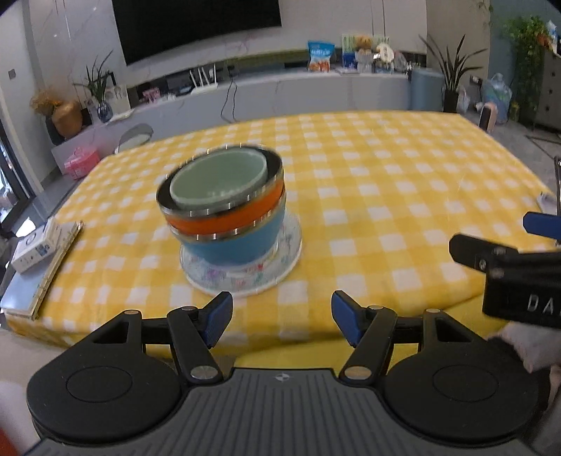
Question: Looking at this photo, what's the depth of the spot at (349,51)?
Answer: Around 59.9 inches

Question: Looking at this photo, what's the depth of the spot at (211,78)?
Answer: Around 62.4 inches

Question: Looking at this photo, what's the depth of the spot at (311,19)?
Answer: Around 53.5 inches

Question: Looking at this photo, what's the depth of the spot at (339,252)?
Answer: Around 10.3 inches

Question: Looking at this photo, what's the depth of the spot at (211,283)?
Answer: Around 9.4 inches

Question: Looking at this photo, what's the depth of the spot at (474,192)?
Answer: Around 12.3 inches

